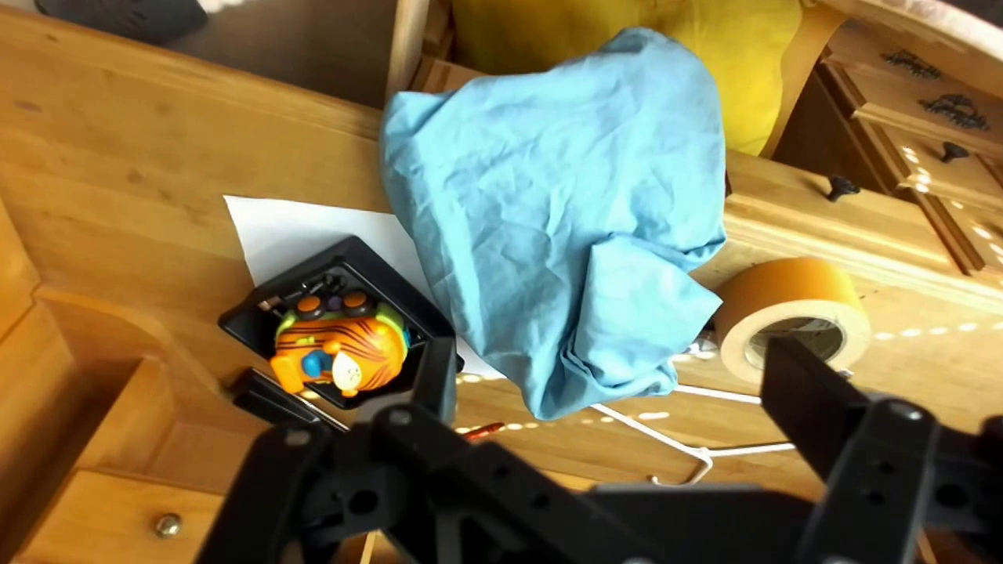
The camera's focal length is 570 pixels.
**Could you tell me whether the blue cloth would fit into a gap 10 cm wide?
(1) Yes
(2) No**
(2)

**Checking: how far is the blue cloth from my camera right now?
(1) 72.0 cm
(2) 41.0 cm**
(2)

